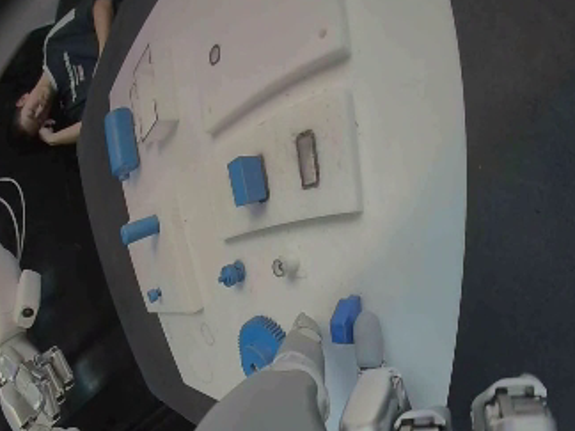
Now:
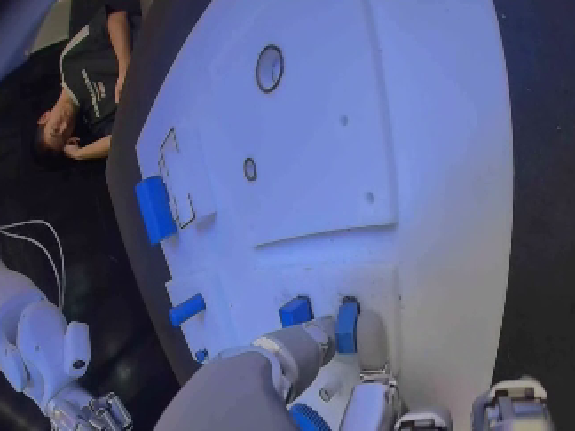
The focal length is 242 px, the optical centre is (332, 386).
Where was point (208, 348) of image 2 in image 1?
[162, 287]
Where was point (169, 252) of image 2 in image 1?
[129, 190]
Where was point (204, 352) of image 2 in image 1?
[158, 291]
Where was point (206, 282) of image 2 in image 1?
[162, 200]
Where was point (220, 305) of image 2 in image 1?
[174, 222]
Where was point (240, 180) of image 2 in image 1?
[204, 68]
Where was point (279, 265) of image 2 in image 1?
[234, 139]
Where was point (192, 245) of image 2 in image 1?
[152, 167]
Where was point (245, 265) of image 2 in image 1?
[201, 160]
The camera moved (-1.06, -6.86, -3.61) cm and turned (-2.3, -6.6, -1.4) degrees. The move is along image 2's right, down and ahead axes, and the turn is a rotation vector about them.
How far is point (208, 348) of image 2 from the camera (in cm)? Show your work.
Same point in image 1: (162, 287)
Lens distortion: too large to triangulate
Depth by eye ≈ 28.5 cm
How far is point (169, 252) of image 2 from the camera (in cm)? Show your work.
Same point in image 1: (129, 190)
Lens distortion: too large to triangulate
Depth by eye ≈ 26.2 cm
